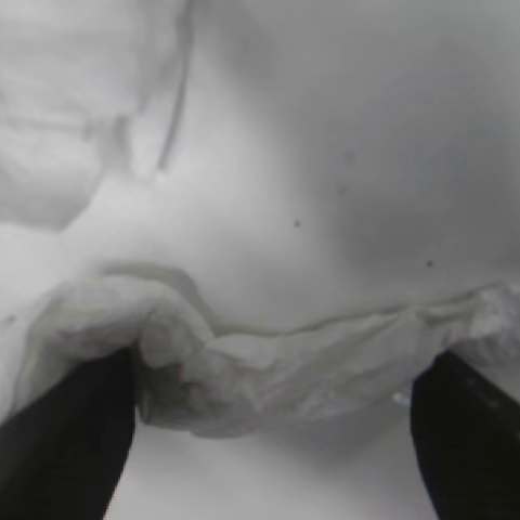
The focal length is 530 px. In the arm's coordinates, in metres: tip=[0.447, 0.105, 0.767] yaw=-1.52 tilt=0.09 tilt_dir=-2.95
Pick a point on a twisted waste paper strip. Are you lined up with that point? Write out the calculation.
Twisted waste paper strip: pixel (323, 353)
Going straight down, the gripper lands at: (271, 387)
Gap right in the picture ≈ 0.011 m
Gap up in the picture ≈ 0.011 m
Picture right, in the arm's axes = (cos(yaw), sin(yaw)) = (cos(-1.52), sin(-1.52)) = (0.051, -0.999)
Picture up, in the arm's axes = (-sin(yaw), cos(yaw)) = (0.999, 0.051)
Move = gap right * picture right + gap up * picture up = 0.011 * (0.051, -0.999) + 0.011 * (0.999, 0.051) = (0.012, -0.010) m
Goal = tip + move = (0.447, 0.105) + (0.012, -0.010) = (0.459, 0.095) m
Length of the move = sqrt(0.012^2 + (-0.010)^2) = 0.016 m
Lined up (within 0.02 m)? 0.016 < 0.02, so yes
